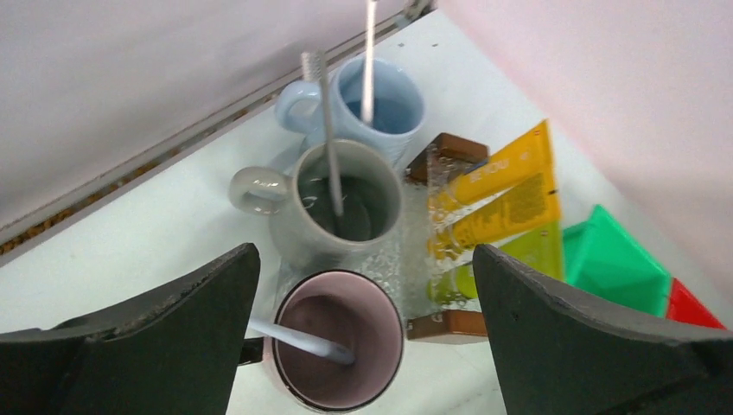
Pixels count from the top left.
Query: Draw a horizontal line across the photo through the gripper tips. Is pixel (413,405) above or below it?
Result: Below.
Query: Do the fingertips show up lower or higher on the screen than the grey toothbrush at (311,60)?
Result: Lower.
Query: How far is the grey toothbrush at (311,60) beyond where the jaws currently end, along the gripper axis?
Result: Around 0.163 metres.
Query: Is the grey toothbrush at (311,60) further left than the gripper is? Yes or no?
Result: Yes.
